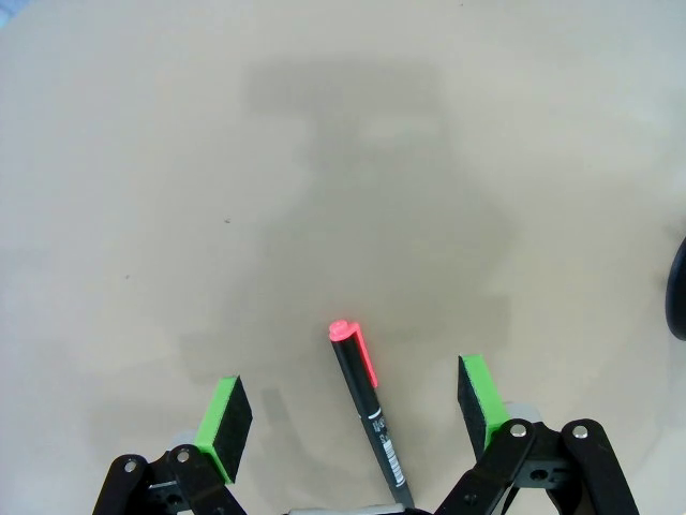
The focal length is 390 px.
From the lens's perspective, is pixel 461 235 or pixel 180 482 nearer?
pixel 180 482

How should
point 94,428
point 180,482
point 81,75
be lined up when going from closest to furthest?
1. point 180,482
2. point 81,75
3. point 94,428

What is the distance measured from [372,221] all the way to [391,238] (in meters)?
0.01

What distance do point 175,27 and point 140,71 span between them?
0.03 m

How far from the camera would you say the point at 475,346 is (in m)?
0.18

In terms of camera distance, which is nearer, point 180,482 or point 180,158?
point 180,482

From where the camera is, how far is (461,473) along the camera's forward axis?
0.20m

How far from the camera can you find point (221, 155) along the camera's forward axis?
0.15m

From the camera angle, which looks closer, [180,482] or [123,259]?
[180,482]

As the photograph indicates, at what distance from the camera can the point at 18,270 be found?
0.16 meters

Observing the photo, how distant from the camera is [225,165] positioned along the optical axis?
0.15m

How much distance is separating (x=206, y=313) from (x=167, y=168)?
68 millimetres

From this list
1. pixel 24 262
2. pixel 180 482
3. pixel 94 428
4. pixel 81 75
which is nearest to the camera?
pixel 180 482

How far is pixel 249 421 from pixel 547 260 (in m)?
0.15

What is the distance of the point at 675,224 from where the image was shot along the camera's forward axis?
16.3cm

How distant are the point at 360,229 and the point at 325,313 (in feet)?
0.13

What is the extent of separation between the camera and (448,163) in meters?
0.15

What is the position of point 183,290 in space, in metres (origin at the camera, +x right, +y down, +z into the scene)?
(-0.074, 0.011, 0.168)

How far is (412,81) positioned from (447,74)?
1.6 centimetres

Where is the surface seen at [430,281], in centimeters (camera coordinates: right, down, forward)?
(3.8, 0.7, 16.9)

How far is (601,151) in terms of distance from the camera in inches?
6.04

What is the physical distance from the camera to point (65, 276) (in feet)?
0.54

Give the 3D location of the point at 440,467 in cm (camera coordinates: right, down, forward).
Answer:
(5.4, 11.5, 19.7)
